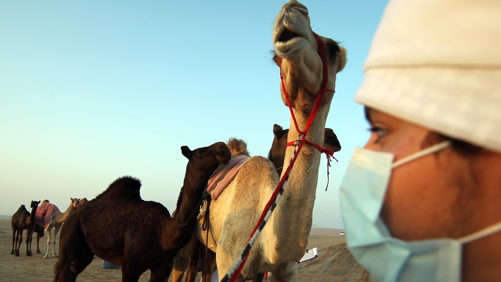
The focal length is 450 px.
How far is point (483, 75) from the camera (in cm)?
95.0
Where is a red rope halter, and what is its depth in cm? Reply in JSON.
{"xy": [313, 111], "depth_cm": 234.0}
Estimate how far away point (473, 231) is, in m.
0.96
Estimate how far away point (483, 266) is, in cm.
94.9
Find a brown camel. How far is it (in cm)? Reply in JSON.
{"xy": [129, 248], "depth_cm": 339.2}
